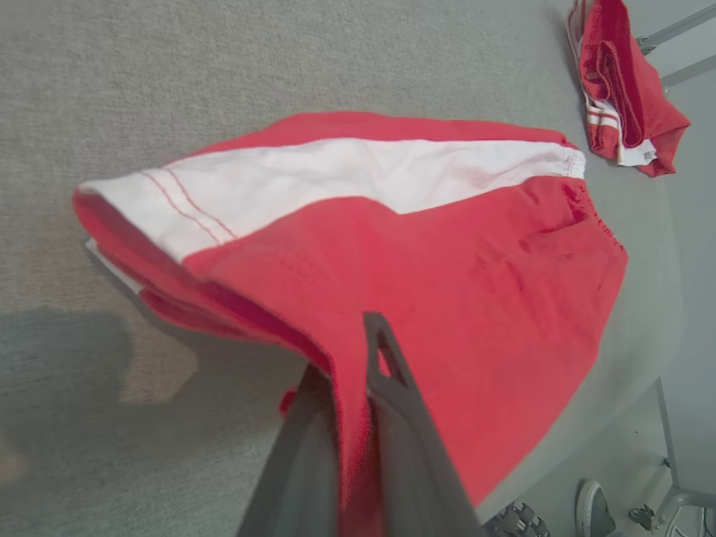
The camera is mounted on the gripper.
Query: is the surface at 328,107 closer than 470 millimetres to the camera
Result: Yes.
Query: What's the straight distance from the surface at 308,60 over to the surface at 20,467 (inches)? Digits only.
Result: 8.2
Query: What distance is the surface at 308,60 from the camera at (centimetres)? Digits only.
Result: 21.0
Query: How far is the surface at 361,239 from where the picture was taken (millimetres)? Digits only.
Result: 179
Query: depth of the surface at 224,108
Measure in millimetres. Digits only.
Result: 180
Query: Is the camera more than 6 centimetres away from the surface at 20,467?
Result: Yes.
